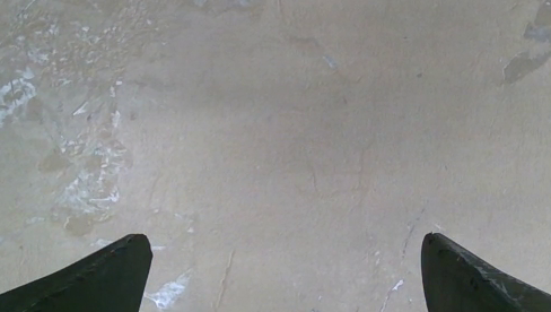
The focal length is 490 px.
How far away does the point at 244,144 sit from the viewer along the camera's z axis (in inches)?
10.89

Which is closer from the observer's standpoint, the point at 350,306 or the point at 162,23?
the point at 162,23

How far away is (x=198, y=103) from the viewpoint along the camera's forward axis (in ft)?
0.893

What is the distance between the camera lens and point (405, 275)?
0.961 ft

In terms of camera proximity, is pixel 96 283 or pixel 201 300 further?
pixel 201 300

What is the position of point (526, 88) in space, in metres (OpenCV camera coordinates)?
(0.152, -0.041, 0.283)

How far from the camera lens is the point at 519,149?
0.287 metres

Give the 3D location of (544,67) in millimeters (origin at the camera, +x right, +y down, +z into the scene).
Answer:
(163, -53, 281)

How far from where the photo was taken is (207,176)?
0.911 ft

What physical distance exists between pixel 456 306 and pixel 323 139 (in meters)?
0.175

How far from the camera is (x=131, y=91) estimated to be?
0.884 feet

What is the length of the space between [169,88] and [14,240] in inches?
4.71

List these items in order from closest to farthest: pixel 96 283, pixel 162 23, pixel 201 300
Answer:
pixel 96 283 → pixel 162 23 → pixel 201 300

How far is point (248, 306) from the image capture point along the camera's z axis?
28.9cm

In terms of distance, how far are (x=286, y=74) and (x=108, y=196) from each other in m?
0.119

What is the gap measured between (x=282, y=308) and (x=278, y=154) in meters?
0.093

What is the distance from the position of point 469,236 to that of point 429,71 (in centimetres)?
10.5

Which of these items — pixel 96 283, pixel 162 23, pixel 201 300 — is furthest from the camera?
pixel 201 300

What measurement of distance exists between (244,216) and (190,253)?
0.124 ft

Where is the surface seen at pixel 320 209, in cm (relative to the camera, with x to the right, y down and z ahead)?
(2.7, 3.2, 28.4)

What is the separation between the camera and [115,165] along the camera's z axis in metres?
0.274

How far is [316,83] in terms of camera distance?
0.275m

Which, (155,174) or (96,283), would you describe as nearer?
(96,283)
